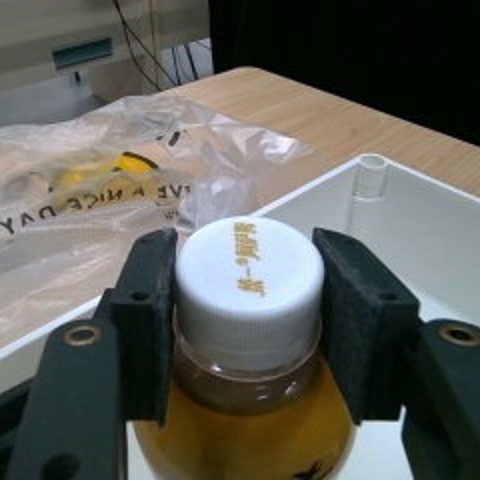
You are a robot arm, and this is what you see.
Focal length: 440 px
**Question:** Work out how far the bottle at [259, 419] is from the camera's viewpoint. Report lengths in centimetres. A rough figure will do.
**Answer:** Around 9 cm.

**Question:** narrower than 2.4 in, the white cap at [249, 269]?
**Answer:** Yes.

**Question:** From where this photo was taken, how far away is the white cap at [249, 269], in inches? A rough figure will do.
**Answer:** Around 3 in.

